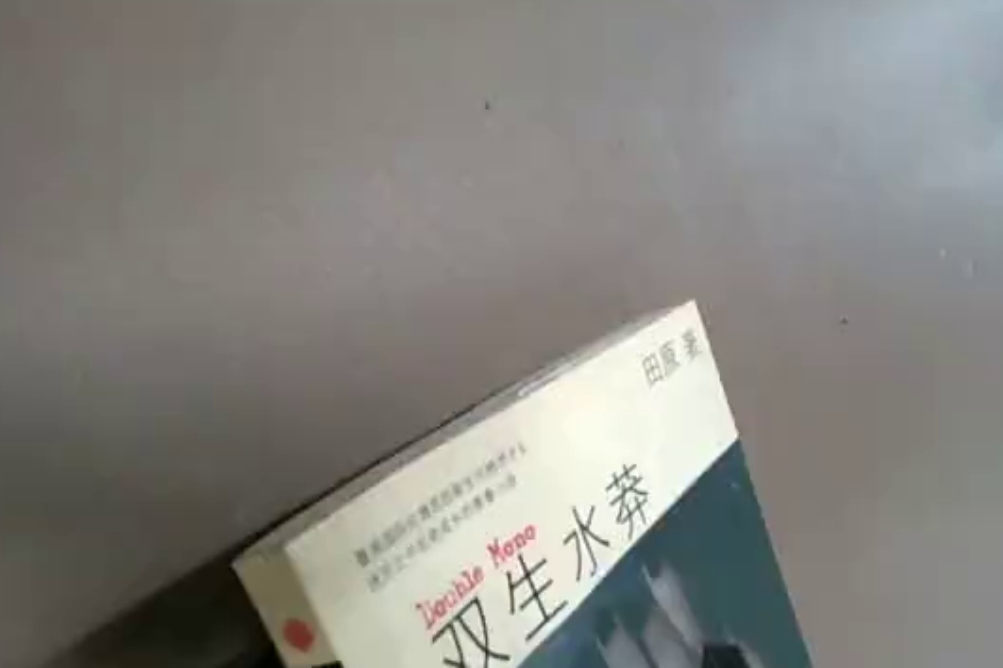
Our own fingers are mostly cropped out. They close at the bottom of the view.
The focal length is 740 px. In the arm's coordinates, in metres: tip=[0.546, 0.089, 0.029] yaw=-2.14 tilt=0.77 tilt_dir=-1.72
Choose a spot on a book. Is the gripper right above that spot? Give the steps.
Book: at (565, 584)
Spot straight below the gripper: (510, 659)
Gap right in the picture ≈ 0.016 m
Gap up in the picture ≈ 0.015 m
Picture right, in the arm's axes = (cos(yaw), sin(yaw)) = (cos(-2.14), sin(-2.14)) = (-0.539, -0.842)
Picture up, in the arm's axes = (-sin(yaw), cos(yaw)) = (0.842, -0.539)
Move = gap right × picture right + gap up × picture up = 0.016 × (-0.539, -0.842) + 0.015 × (0.842, -0.539) = (0.004, -0.022) m
New position = tip + move = (0.546, 0.089) + (0.004, -0.022) = (0.550, 0.067) m
Length of the move = √(0.004² + (-0.022)²) = 0.022 m
Lined up (within 0.02 m)? 0.022 ≥ 0.02, so no
